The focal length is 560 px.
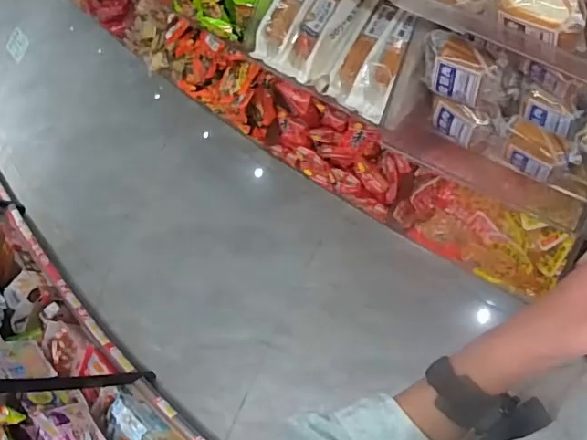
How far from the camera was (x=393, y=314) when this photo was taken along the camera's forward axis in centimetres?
155.8

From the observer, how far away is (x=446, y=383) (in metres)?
0.41

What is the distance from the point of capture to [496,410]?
0.41 m

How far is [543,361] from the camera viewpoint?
0.40 metres

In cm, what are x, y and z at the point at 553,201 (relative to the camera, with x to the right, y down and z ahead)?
(37.9, -2.3, 75.9)

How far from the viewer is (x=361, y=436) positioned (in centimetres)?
41.8

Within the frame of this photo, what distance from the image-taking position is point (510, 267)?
0.82 m

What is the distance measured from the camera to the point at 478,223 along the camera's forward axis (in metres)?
0.86

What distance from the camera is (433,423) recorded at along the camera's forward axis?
41.7 centimetres

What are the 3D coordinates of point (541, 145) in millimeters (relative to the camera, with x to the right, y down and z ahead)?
(329, -98, 692)

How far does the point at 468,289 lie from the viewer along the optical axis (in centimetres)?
147.8
